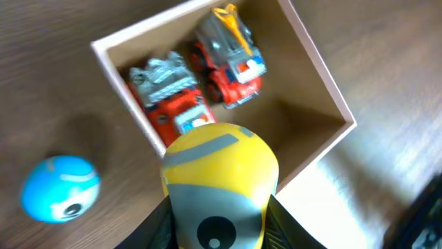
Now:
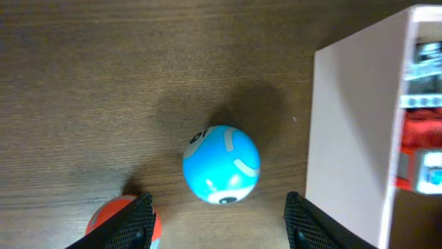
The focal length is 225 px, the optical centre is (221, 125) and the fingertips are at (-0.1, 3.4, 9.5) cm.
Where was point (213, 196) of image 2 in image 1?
[56, 213]
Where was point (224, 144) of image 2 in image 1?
[50, 171]
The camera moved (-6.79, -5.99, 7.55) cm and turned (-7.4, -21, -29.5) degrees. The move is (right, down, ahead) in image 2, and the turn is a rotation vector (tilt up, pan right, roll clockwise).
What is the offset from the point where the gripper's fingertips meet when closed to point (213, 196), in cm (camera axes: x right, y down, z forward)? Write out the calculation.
Same point in image 1: (56, 213)
Lens distortion: small
With the camera's turn undone = (56, 213) rotated by (7.4, 21, 29.5) degrees = (149, 114)
Disparity in y = 114 - 196 = -82 px
Pixels from centre = 114 - 125 = -11 px
Depth = (focal length * move down - pixels from centre * move ahead) / disparity = (225 * (-5.99) - (-11) * 7.55) / (-82) = (-1347.75 - (-83.05)) / (-82) = -1264.7 / (-82) = 15.4 cm
Right of the camera = (x - centre x) * depth / focal length = (213 - 221) * 15.4 / 225 = -0.5 cm
Down from the camera = (y - centre y) * depth / focal length = (196 - 125) * 15.4 / 225 = 4.9 cm
From the fingertips = (right, down, depth) - fingertips = (-0.5, 4.9, 15.4) - (-0.1, 3.4, 9.5) = (-0.4, 1.5, 5.9) cm
Would the fingertips close on that exact spot? no
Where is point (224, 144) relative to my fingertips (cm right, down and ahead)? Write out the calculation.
Same point in image 1: (50, 171)
Lens distortion: small
With the camera's turn undone = (50, 171) rotated by (7.4, 21, 29.5) degrees = (159, 81)
Disparity in x = 159 - 224 = -65 px
Pixels from centre = 159 - 221 = -62 px
Depth = (focal length * move right - pixels from centre * move ahead) / disparity = (225 * (-6.79) - (-62) * 7.55) / (-65) = (-1527.75 - (-468.1)) / (-65) = -1059.65 / (-65) = 16.3 cm
Right of the camera = (x - centre x) * depth / focal length = (224 - 221) * 16.3 / 225 = 0.2 cm
Down from the camera = (y - centre y) * depth / focal length = (144 - 125) * 16.3 / 225 = 1.4 cm
From the fingertips = (right, down, depth) - fingertips = (0.2, 1.4, 16.3) - (-0.1, 3.4, 9.5) = (0.3, -2.0, 6.8) cm
Would the fingertips close on that exact spot? no
